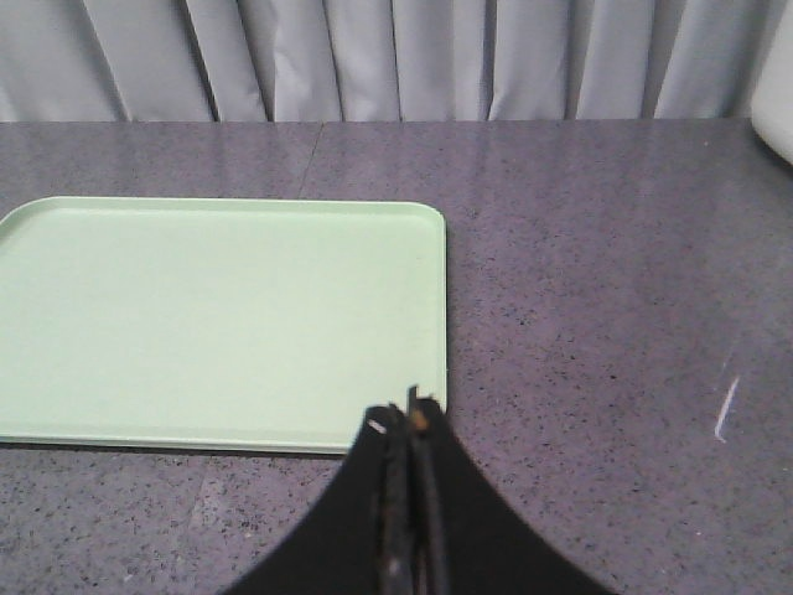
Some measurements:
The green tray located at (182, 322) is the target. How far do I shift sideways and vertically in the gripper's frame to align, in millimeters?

To center the green tray located at (182, 322) on the tool axis, the gripper moves 151 mm to the left and 105 mm down.

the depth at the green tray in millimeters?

The camera's distance to the green tray comes out to 426 mm.

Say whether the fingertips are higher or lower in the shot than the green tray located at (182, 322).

In the shot, the fingertips appear lower than the green tray located at (182, 322).

